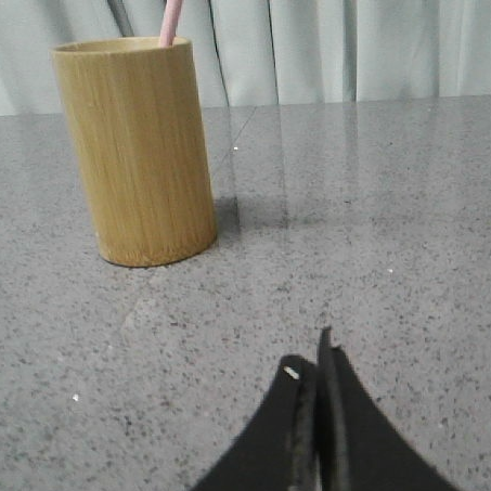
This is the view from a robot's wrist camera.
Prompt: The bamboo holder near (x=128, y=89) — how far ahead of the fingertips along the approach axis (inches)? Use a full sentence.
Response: The forward offset of the bamboo holder from the gripper's fingertips along the gripper's axis is 8.2 inches.

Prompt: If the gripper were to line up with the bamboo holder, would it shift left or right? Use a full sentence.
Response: The side of the gripper that the bamboo holder is on is the left.

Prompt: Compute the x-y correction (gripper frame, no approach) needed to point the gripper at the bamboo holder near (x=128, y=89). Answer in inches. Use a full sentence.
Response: The alignment correction needed for the bamboo holder near (x=128, y=89) in gripper coordinates is 4.0 inches left and 1.9 inches up.

